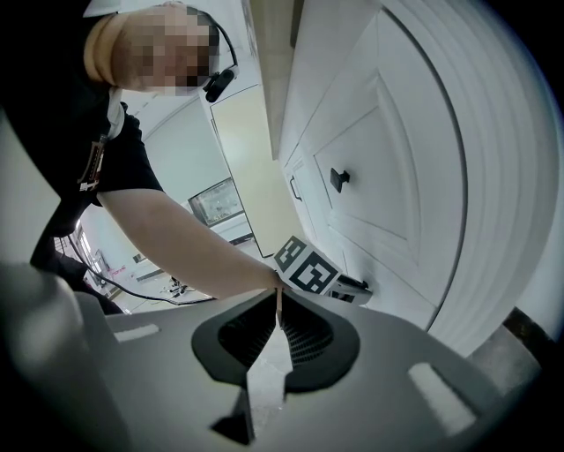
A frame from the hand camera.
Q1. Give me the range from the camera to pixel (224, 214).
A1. 215.1cm

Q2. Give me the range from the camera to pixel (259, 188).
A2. 118.2cm

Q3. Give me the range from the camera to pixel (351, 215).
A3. 20.4cm

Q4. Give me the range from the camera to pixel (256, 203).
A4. 120.0cm

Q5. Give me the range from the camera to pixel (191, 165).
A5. 181.5cm

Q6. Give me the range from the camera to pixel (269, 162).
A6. 115.0cm

